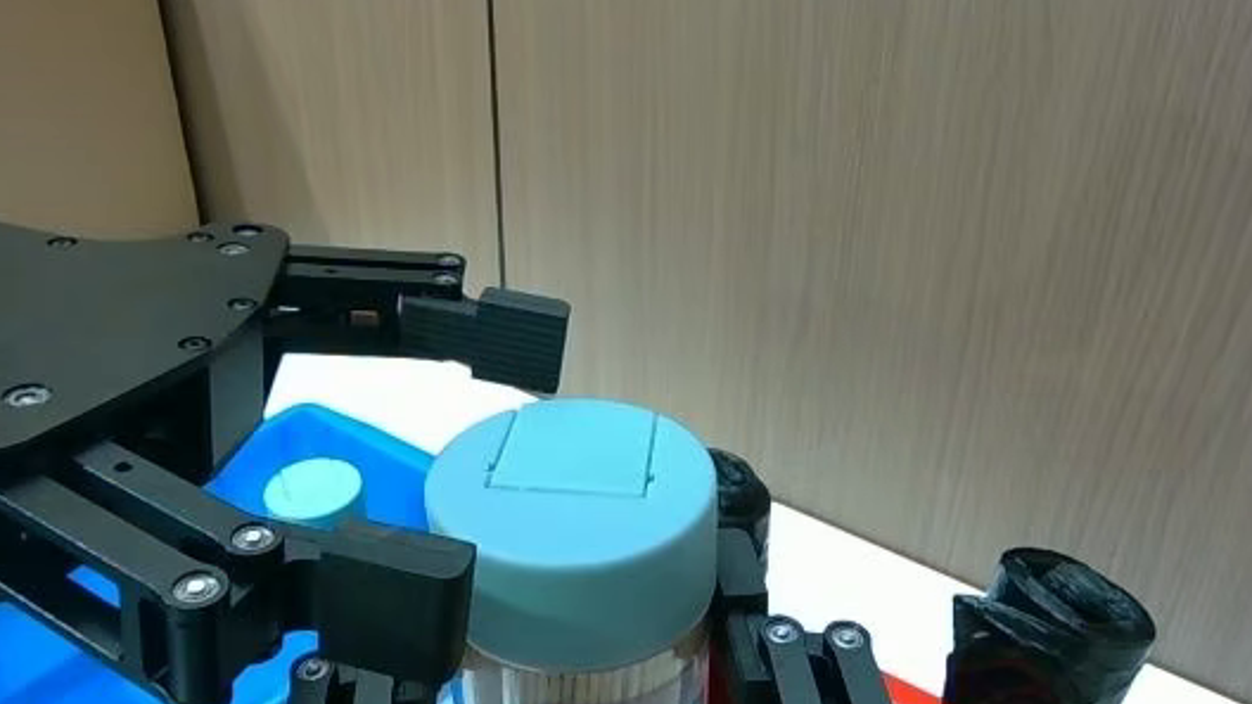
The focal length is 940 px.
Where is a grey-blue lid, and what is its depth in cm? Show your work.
Position in the image: (582, 498)
Edge pixels: (570, 399), (570, 669)
Span in pixels = 669 - 399 = 270 px
Real span: about 4.2 cm
Distance = focal length * real span / span in pixels = 940 * 4.2 / 270 = 14.6 cm
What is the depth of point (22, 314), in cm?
15.0
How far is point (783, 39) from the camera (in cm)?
49.3
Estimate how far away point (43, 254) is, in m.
0.17
